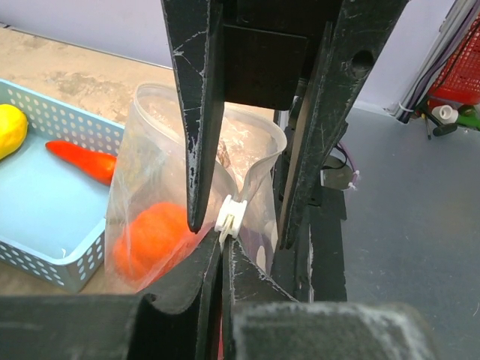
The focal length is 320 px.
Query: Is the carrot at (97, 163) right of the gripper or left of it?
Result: left
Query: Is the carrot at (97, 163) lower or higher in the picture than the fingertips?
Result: higher
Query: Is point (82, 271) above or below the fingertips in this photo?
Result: below
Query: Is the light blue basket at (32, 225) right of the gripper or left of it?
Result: left
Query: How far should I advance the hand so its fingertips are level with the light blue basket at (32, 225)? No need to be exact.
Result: 0.15 metres
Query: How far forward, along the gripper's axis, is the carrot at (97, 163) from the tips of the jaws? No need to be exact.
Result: 0.25 metres
